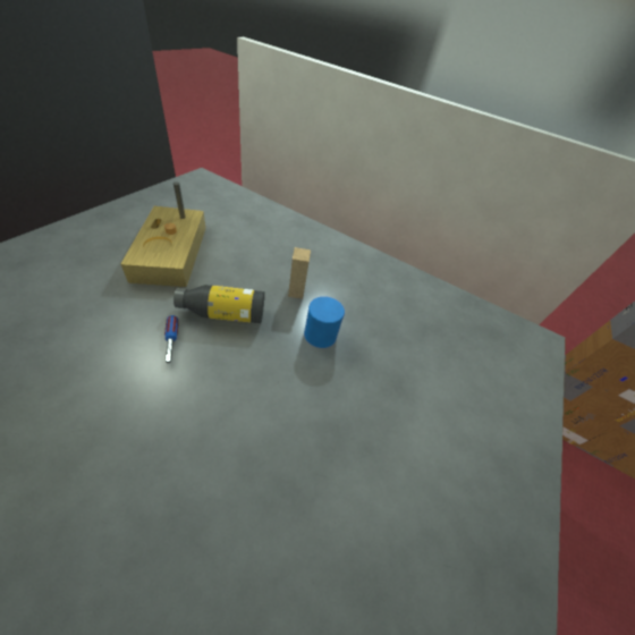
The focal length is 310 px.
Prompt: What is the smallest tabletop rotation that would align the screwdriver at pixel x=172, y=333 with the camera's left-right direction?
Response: 77 degrees

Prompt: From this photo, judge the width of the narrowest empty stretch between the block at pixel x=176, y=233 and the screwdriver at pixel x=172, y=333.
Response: 74 mm

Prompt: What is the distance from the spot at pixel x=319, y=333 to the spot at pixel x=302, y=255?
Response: 129 mm

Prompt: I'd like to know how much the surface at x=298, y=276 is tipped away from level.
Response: 90 degrees

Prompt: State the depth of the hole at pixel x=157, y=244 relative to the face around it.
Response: 5 mm

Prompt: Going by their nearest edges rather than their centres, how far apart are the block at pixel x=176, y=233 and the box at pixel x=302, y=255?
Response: 169 mm

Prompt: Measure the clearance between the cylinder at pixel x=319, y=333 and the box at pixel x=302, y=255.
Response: 55 mm

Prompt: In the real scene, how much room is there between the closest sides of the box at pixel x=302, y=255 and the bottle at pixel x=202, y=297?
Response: 48 mm

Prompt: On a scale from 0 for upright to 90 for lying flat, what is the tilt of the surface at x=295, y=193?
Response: 0 degrees

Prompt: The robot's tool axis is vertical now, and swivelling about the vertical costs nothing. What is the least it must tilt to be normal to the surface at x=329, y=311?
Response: 0 degrees

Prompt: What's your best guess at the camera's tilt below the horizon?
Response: 47 degrees

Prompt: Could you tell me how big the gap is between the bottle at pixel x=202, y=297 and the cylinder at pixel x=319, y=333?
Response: 68 mm

